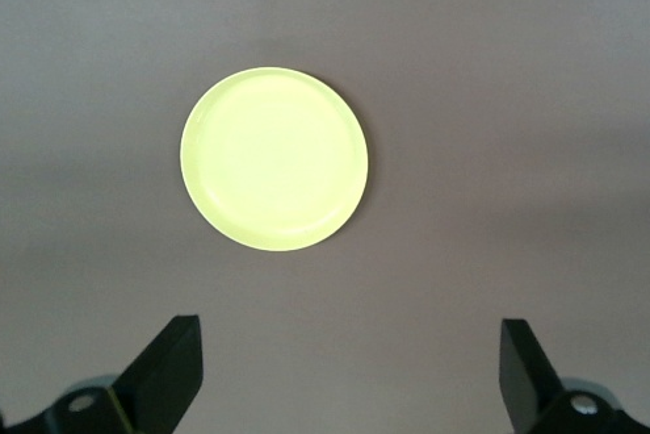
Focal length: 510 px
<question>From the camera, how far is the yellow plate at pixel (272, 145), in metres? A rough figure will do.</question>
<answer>0.51 m.</answer>
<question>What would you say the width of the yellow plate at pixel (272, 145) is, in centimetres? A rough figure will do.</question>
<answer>19 cm.</answer>
